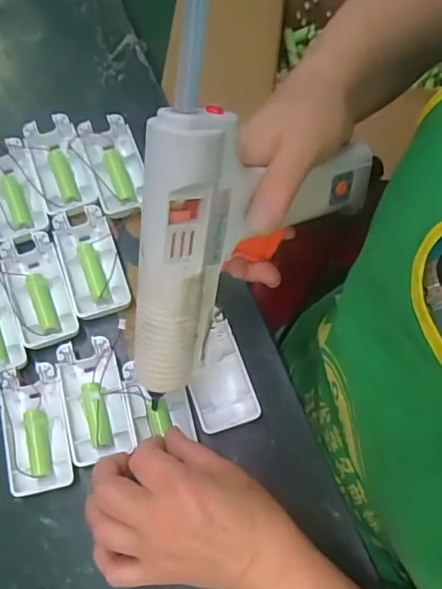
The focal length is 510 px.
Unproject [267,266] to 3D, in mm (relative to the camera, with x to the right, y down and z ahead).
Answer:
(31, -17, 350)

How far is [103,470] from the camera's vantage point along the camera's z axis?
1.005 feet

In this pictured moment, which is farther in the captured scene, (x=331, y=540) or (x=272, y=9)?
(x=272, y=9)

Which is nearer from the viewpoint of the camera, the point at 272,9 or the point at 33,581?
the point at 33,581

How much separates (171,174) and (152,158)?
0.042 ft

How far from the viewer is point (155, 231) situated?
0.289 m

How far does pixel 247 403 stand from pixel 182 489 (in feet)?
0.337

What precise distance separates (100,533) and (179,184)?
0.207 meters

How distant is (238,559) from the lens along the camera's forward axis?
284 mm

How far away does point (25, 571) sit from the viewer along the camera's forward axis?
333 millimetres

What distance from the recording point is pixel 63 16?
563mm

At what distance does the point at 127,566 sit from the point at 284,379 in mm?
179

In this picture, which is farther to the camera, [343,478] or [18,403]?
[18,403]

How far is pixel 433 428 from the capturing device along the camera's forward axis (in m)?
0.234

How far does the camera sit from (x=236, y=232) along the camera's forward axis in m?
0.318

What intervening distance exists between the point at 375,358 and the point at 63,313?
0.248 m

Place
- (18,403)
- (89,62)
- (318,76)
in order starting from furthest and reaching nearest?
(89,62)
(18,403)
(318,76)

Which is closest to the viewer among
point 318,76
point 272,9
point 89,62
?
point 318,76

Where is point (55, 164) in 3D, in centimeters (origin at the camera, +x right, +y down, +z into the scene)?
(-15.0, -11.4, 48.2)

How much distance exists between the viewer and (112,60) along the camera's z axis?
531 mm

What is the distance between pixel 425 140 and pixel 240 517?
23.7cm

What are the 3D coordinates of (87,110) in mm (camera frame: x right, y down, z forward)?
(-123, -164, 497)

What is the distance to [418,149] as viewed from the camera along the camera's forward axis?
0.980 feet
